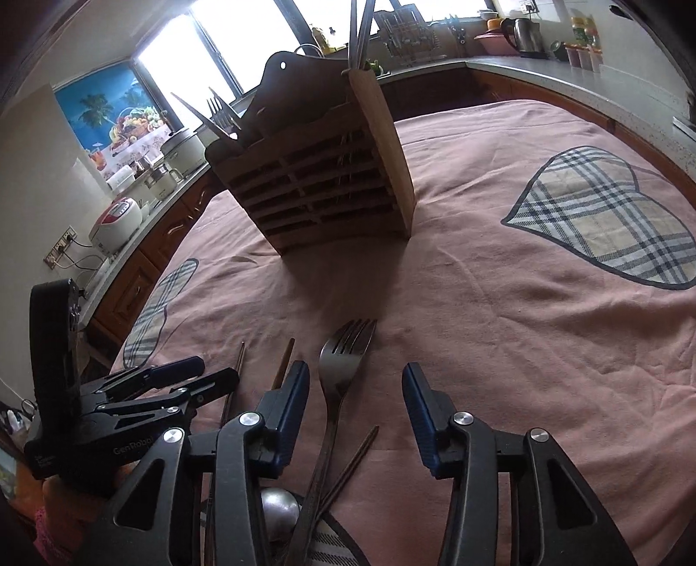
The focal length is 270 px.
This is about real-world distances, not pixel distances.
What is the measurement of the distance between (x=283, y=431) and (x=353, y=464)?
6.2 cm

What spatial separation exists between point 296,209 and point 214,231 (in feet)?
0.939

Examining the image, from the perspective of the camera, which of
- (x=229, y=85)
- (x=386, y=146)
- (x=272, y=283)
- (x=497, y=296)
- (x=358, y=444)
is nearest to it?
(x=358, y=444)

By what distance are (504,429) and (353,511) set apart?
0.082 m

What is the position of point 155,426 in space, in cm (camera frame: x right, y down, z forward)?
(-10.1, 6.5, 9.7)

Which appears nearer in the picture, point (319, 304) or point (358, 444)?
point (358, 444)

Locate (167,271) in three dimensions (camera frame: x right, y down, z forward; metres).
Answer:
(-0.353, -0.052, 0.417)

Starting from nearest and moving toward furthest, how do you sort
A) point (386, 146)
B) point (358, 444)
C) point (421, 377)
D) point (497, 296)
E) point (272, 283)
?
point (421, 377) → point (358, 444) → point (497, 296) → point (386, 146) → point (272, 283)

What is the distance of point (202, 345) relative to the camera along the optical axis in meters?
0.229

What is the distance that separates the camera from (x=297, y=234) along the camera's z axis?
24.6 centimetres

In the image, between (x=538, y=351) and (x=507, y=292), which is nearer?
(x=538, y=351)

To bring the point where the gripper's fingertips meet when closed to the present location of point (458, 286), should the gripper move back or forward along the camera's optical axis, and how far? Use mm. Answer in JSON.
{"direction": "forward", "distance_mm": 33}

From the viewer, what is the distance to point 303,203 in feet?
0.692

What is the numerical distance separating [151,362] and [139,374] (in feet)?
0.379

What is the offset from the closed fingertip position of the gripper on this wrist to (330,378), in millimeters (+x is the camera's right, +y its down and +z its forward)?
(-14, 7, 13)

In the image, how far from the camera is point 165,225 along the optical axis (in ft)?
3.224

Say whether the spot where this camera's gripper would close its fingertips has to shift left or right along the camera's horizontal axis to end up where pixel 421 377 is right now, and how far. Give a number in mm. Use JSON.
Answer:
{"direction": "right", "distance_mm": 26}

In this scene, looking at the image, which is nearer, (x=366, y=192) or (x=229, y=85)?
(x=366, y=192)

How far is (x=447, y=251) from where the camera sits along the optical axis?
0.604ft

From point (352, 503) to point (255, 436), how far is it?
0.235 feet

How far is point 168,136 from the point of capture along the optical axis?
157.2cm

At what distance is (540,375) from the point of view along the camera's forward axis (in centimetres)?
10.5

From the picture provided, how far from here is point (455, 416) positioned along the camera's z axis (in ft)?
0.257

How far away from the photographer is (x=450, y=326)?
14.7cm

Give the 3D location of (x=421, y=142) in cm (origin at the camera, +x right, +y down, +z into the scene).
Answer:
(9.6, -22.4, 32.8)

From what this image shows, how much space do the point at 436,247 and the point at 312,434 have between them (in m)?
0.152

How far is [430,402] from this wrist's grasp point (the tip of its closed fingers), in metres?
0.049
